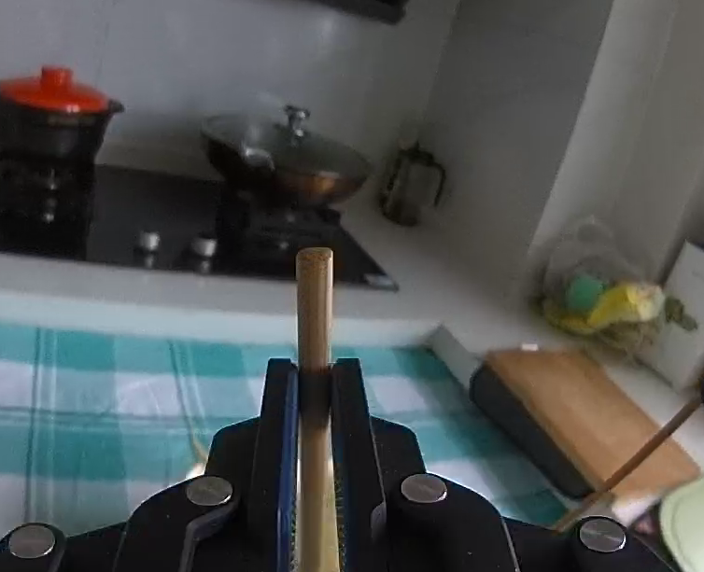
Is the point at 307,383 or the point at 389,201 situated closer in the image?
the point at 307,383

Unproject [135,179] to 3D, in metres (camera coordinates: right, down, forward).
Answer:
(-0.427, -0.207, 1.073)

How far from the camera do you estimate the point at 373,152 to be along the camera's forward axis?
1.392m

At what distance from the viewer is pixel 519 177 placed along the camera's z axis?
3.618 ft

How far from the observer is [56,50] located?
98.5cm

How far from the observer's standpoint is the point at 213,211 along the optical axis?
105.2 cm

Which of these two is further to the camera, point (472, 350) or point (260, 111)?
point (260, 111)

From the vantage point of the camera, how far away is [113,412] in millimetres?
596

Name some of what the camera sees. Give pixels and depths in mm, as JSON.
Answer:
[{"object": "bamboo chopstick", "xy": [314, 434], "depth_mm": 118}]

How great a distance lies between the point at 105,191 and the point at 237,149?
283mm

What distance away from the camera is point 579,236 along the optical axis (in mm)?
1064

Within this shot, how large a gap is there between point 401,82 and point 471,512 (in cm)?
136.3

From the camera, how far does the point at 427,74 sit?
1351mm

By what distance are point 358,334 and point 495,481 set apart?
1.013 feet

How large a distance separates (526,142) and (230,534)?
1125mm

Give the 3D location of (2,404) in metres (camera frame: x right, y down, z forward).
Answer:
(-0.374, 0.138, 0.535)

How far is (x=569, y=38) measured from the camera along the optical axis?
98.1 cm

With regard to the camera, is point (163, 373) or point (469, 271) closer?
point (163, 373)
